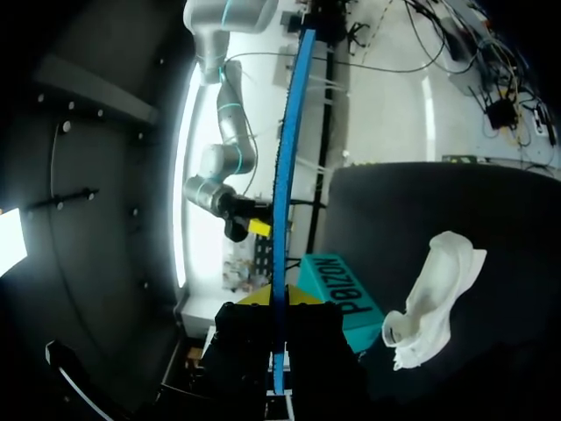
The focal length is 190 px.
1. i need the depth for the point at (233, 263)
132.4 inches.
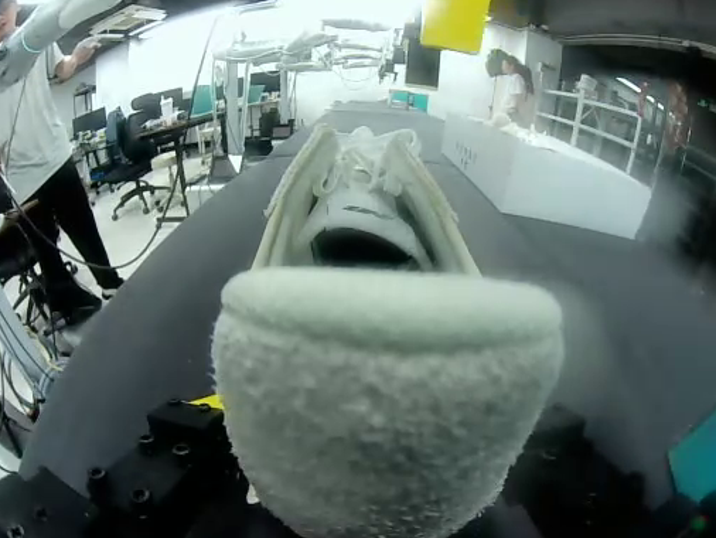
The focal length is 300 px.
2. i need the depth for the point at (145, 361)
5.6 inches.
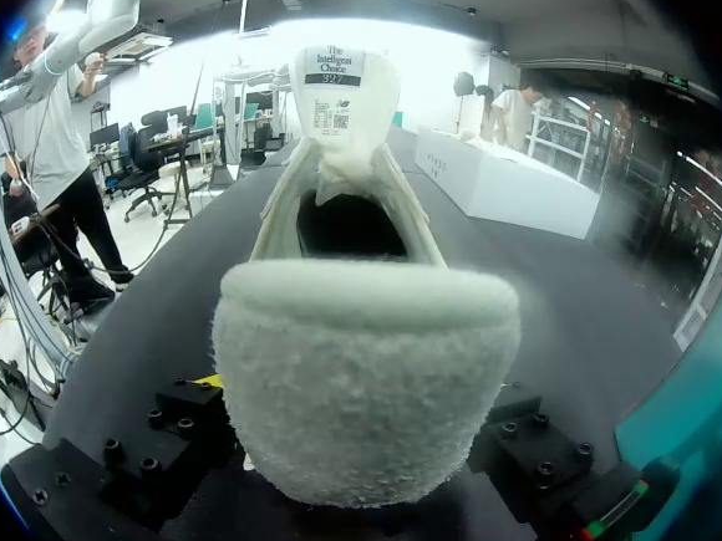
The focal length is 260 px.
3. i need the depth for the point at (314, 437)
1.7 inches.
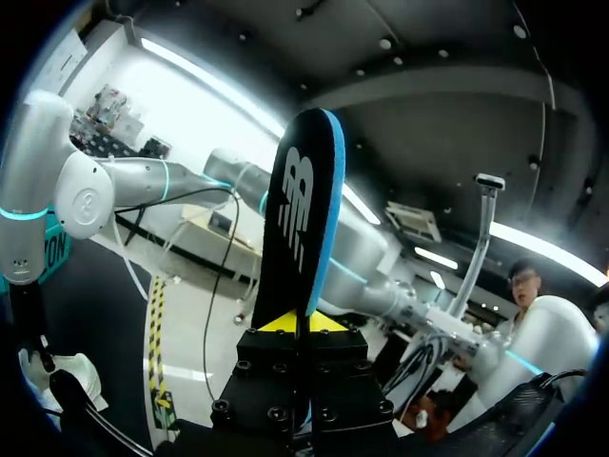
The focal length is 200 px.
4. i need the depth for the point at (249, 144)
112.4 inches.
